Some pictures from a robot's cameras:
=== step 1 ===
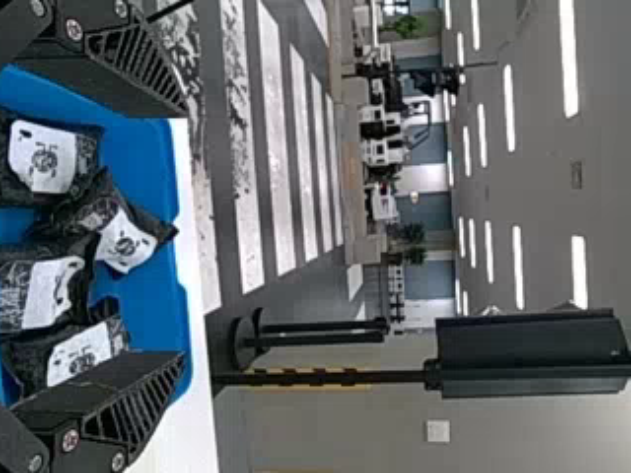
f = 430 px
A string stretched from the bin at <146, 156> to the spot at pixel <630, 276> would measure 3.66m.
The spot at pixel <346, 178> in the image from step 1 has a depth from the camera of 7.46m.
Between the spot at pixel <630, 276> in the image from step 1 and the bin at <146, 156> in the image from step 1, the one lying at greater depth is the spot at pixel <630, 276> in the image from step 1.
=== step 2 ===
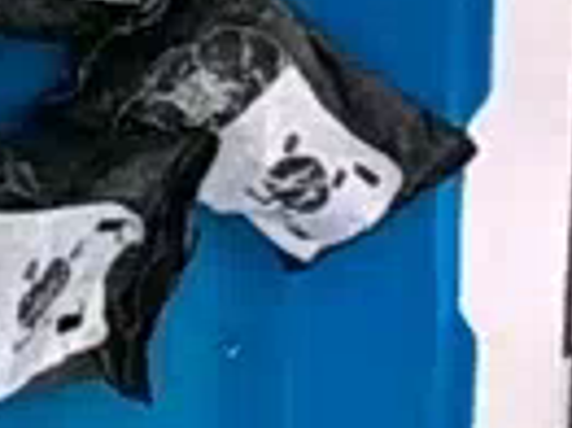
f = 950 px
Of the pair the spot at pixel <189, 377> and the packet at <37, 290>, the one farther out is the spot at pixel <189, 377>.
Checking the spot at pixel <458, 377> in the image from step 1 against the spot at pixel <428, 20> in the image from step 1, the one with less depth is the spot at pixel <458, 377> in the image from step 1.
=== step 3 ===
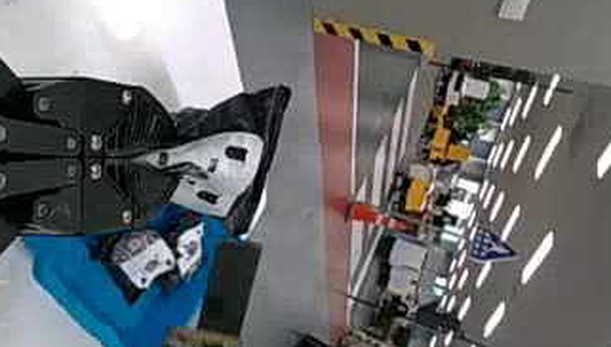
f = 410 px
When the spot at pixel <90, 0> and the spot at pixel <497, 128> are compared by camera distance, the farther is the spot at pixel <497, 128>.
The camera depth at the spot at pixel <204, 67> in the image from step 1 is 2.44m.
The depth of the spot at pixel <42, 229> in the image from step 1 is 0.40m.
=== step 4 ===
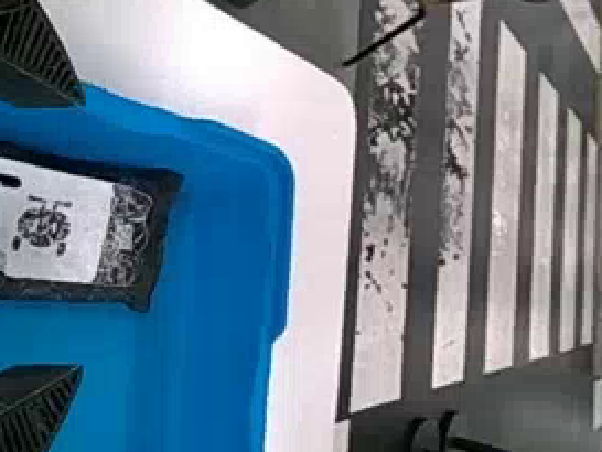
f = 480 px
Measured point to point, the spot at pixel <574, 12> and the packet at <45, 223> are 5.78m apart.
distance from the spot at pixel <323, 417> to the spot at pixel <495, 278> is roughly 2.92m
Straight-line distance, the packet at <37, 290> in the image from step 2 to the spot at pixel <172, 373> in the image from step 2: 0.09m.
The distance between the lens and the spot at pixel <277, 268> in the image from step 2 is 0.38m.
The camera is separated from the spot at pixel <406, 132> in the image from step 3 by 8.14m.
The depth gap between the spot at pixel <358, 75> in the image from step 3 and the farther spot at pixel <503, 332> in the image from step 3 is 2.11m.
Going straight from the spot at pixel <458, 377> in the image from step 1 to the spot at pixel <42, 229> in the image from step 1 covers 1.57m.
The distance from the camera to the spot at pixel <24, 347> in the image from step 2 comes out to 0.28m.
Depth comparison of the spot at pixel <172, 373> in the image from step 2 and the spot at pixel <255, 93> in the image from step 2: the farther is the spot at pixel <172, 373> in the image from step 2.
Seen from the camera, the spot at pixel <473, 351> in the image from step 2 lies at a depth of 0.35m.
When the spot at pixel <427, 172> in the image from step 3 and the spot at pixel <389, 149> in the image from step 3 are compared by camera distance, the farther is the spot at pixel <427, 172> in the image from step 3.
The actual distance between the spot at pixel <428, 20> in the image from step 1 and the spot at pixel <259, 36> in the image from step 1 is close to 6.78m.
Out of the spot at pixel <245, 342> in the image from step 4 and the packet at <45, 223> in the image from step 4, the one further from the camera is the spot at pixel <245, 342> in the image from step 4.
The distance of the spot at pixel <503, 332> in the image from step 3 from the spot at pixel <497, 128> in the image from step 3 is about 5.42m.
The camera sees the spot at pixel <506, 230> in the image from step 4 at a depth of 3.30m.
